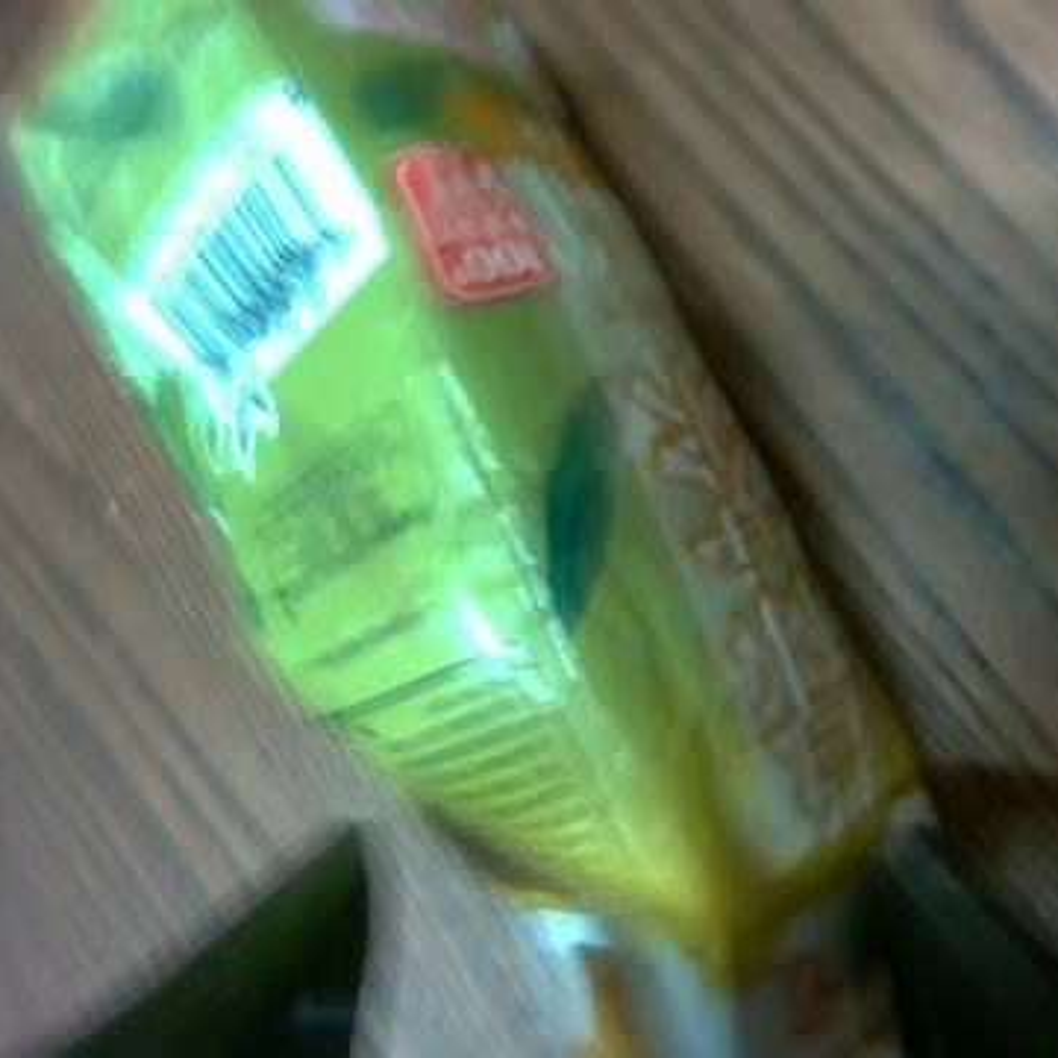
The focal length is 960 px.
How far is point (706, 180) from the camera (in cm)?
11.9
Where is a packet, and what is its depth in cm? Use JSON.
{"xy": [342, 236], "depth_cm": 8.0}
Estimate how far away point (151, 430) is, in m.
0.175
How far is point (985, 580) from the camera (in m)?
0.107
